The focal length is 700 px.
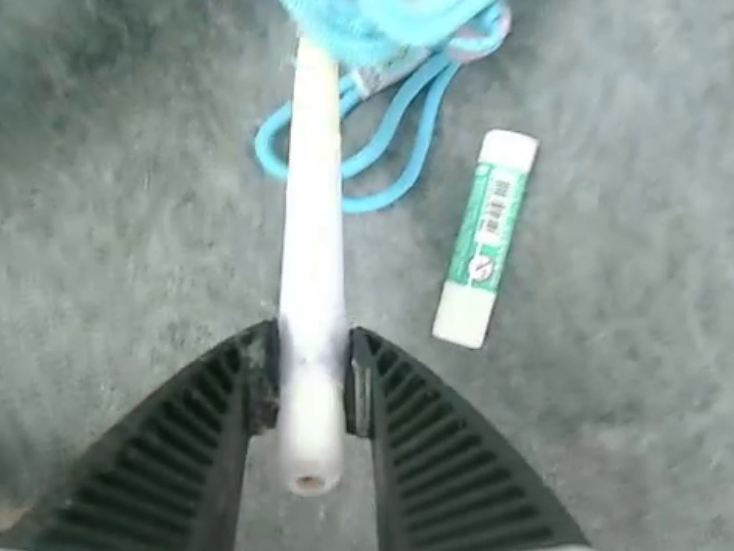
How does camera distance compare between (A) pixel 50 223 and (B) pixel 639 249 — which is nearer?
(A) pixel 50 223

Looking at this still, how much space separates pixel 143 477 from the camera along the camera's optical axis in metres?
0.091

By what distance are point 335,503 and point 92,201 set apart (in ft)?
0.478

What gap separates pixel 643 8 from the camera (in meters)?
0.282

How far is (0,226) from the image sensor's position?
0.807ft

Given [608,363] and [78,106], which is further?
[608,363]

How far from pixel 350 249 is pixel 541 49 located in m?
0.110

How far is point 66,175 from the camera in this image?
24.8cm

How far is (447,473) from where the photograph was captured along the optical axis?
0.097 meters

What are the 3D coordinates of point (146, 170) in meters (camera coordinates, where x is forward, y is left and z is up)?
(0.253, 0.080, 0.038)

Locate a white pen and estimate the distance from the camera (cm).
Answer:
[313,238], 15.3 cm

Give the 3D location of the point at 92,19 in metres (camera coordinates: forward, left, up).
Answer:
(0.243, 0.097, 0.090)

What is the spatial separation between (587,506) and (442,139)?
0.163m

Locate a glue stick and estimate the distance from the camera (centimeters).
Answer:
(482, 238), 26.5 centimeters

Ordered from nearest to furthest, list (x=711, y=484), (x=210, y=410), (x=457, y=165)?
1. (x=210, y=410)
2. (x=457, y=165)
3. (x=711, y=484)

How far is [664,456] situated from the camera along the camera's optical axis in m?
0.304

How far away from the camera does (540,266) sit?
28.5cm

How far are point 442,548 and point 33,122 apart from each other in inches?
8.67

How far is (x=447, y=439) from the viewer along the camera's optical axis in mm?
103
